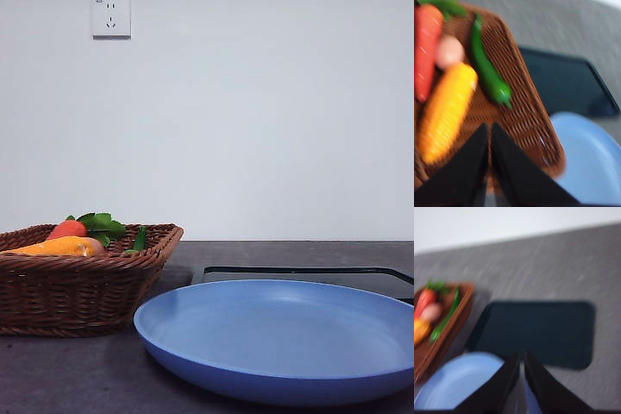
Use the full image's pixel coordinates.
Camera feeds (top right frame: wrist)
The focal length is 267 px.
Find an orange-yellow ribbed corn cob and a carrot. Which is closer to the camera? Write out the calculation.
Orange-yellow ribbed corn cob: at (447, 111), depth ~ 30.2 cm
Carrot: at (425, 56), depth ~ 35.1 cm
Comparison: 30.2 < 35.1
Answer: orange-yellow ribbed corn cob
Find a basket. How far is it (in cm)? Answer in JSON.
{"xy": [526, 124], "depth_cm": 36.9}
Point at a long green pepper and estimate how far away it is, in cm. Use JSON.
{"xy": [489, 71], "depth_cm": 40.1}
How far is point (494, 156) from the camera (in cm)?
10.7
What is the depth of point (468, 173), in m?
0.080
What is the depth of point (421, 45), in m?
0.355
